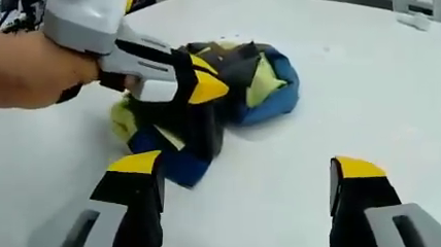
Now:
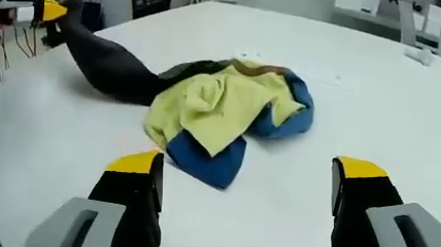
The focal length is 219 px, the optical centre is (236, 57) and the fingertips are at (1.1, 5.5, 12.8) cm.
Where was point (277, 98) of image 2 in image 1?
[256, 77]
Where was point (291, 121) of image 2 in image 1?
[271, 100]
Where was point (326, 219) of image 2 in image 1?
[322, 212]
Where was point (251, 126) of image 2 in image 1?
[228, 110]
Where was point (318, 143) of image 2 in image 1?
[307, 122]
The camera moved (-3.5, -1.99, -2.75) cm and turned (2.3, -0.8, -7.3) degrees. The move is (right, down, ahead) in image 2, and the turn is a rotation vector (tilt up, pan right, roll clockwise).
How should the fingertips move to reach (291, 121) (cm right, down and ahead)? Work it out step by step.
Match in image 1: (271, 100)
Lens distortion: too large to triangulate
Depth ≈ 27.1 cm
Right of the camera ≈ 7.1 cm
Down from the camera ≈ 8.4 cm
From the fingertips = (right, down, depth) - fingertips = (7.1, 8.4, 27.1) - (1.1, 5.5, 12.8) = (6.0, 2.9, 14.3) cm
Between the fingers? no
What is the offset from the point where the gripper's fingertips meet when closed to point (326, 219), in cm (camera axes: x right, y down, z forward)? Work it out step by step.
Match in image 1: (322, 212)
Lens distortion: too large to triangulate
Depth ≈ 16.3 cm
Right of the camera ≈ 9.1 cm
Down from the camera ≈ 16.5 cm
From the fingertips = (right, down, depth) - fingertips = (9.1, 16.5, 16.3) - (1.1, 5.5, 12.8) = (8.0, 11.0, 3.5) cm
Between the fingers? no
